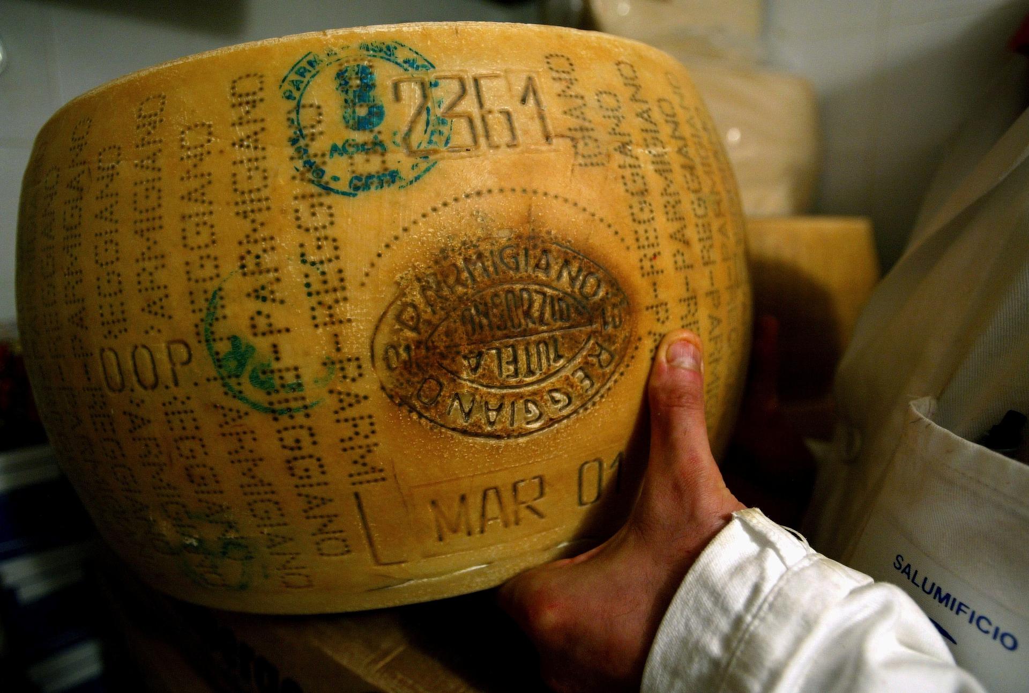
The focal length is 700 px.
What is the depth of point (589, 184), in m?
0.332
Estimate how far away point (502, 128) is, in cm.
32.2
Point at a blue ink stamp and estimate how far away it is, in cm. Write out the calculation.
Pixel: (363, 117)
Edges: (291, 109), (450, 128)
Apparent size = √((450 - 291)² + (128 - 109)²) = 160 px
Actual size ≈ 7.2 cm
Depth = focal length × actual size / apparent size = 700 × 7.2 / 160 = 31.5 cm
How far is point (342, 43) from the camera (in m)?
0.322
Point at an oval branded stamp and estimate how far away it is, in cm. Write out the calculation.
Pixel: (503, 334)
Edges: (373, 361), (629, 310)
Apparent size = √((629 - 373)² + (361 - 310)²) = 261 px
Actual size ≈ 12.0 cm
Depth = focal length × actual size / apparent size = 700 × 12.0 / 261 = 32.2 cm
